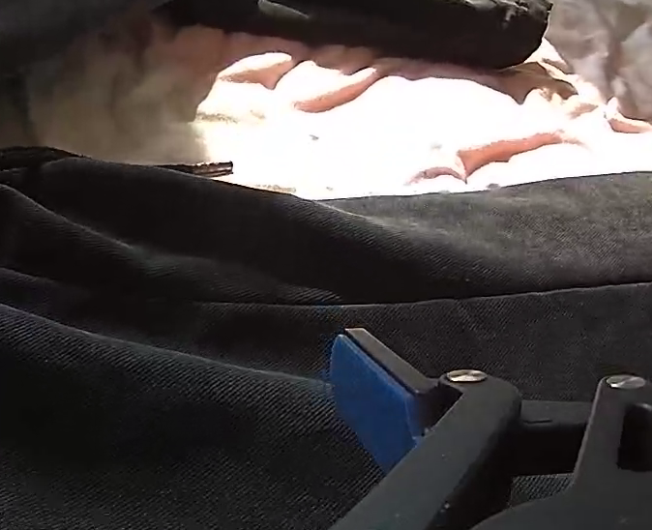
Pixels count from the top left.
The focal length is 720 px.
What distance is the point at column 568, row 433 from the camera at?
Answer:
100 mm
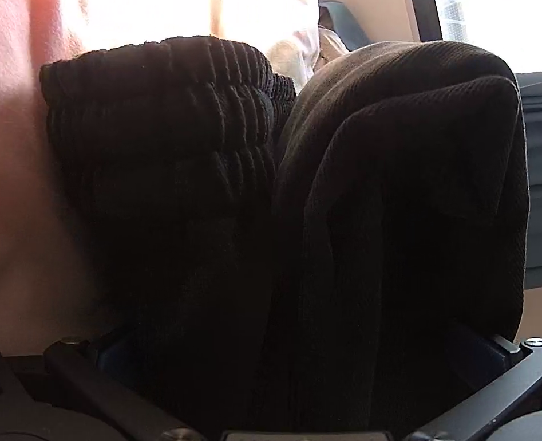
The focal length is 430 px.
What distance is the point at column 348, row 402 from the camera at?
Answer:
111 mm
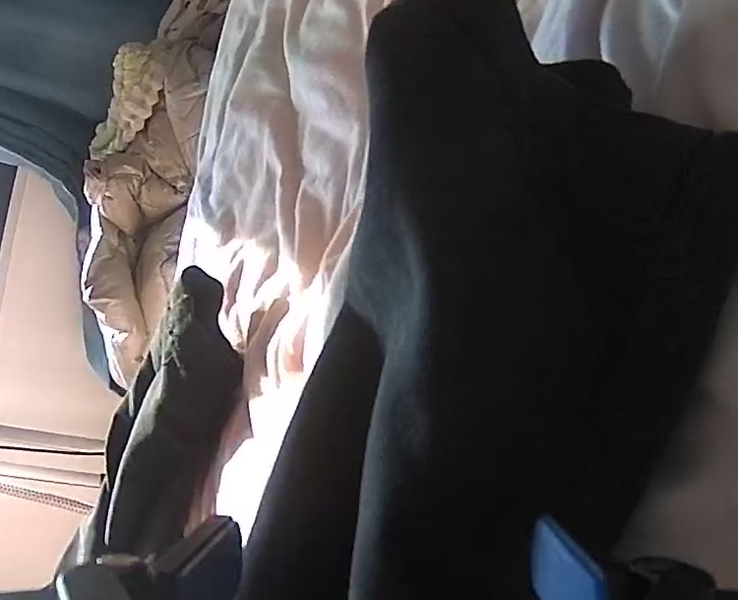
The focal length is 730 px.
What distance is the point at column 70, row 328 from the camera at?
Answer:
1688 mm
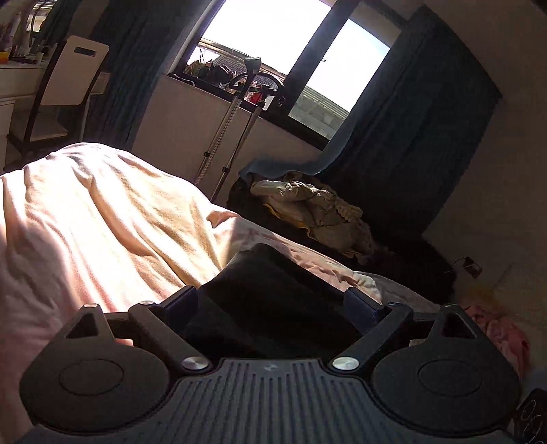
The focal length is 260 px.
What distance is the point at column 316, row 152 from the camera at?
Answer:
1721 mm
